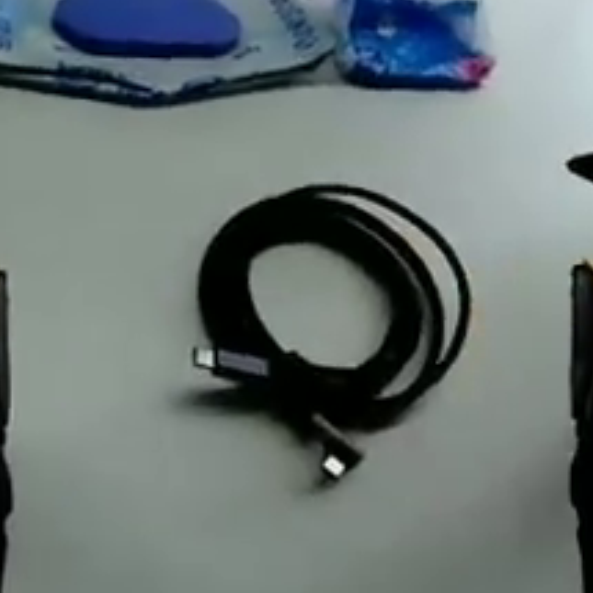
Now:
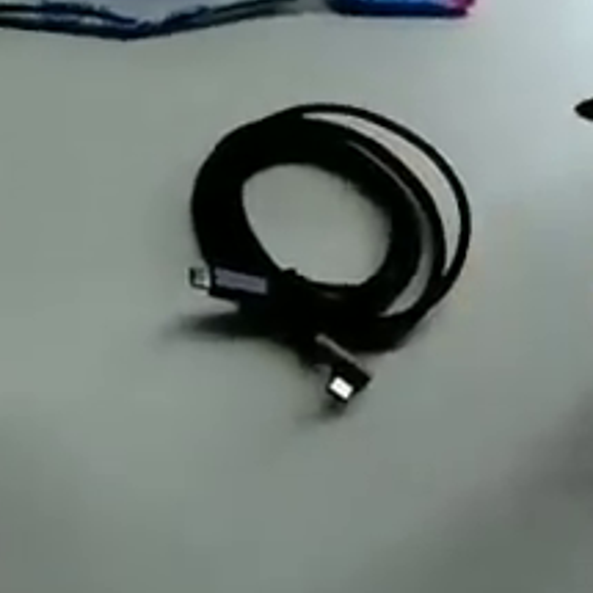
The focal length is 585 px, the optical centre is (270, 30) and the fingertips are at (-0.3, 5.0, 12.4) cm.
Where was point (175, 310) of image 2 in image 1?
[179, 382]
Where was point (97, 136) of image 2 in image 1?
[110, 207]
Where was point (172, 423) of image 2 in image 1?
[171, 489]
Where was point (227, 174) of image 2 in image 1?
[234, 253]
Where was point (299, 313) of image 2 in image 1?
[297, 393]
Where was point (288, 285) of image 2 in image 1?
[289, 367]
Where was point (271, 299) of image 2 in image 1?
[272, 380]
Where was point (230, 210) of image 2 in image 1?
[236, 291]
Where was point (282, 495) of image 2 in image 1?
[272, 559]
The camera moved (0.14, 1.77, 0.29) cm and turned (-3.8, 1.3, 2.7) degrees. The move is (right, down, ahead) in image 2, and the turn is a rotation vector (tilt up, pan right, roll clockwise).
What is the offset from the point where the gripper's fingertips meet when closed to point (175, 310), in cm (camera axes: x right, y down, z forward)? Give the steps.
Match in image 1: (179, 382)
Lens distortion: too large to triangulate
Depth ≈ 17.6 cm
Right of the camera ≈ -3.2 cm
Down from the camera ≈ 9.3 cm
Offset = (right, down, depth) − fingertips = (-3.2, 9.3, 17.6) − (-0.3, 5.0, 12.4) = (-2.9, 4.3, 5.2) cm
Would closing now pinch that exact spot? no
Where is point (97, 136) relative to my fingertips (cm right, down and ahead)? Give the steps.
Match in image 1: (110, 207)
Lens distortion: too large to triangulate
Depth ≈ 22.7 cm
Right of the camera ≈ -7.0 cm
Down from the camera ≈ 4.3 cm
Offset = (right, down, depth) − fingertips = (-7.0, 4.3, 22.7) − (-0.3, 5.0, 12.4) = (-6.7, -0.7, 10.3) cm
Would closing now pinch that exact spot? no
